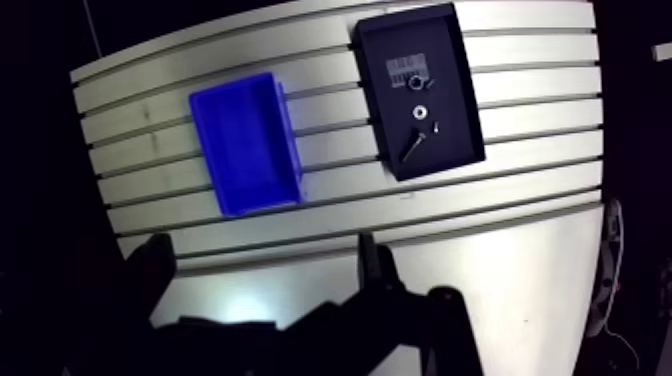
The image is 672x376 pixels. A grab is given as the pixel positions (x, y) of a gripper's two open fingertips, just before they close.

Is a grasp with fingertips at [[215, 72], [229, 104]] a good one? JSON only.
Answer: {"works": true}

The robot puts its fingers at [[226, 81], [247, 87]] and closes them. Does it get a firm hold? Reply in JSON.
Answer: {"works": false, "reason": "too_narrow"}

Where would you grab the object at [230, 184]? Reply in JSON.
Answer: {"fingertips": [[200, 158], [232, 147]]}

